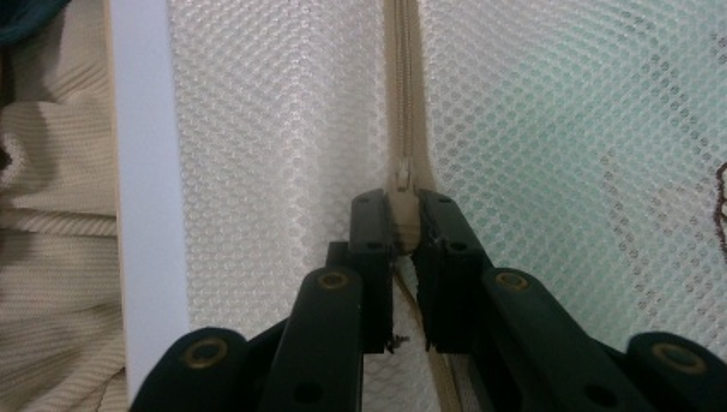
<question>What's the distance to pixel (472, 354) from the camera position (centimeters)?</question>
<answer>It's roughly 7.6 cm from the lens.</answer>
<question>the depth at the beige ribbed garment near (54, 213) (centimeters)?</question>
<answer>Depth: 18.0 cm.</answer>
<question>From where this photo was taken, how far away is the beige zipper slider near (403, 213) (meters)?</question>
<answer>The depth is 0.100 m.</answer>
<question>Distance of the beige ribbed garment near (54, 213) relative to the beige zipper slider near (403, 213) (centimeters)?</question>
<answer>About 18.0 cm, straight-line.</answer>
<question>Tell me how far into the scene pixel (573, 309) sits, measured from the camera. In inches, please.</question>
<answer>4.9 in.</answer>
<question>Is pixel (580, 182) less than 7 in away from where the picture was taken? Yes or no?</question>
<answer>yes</answer>
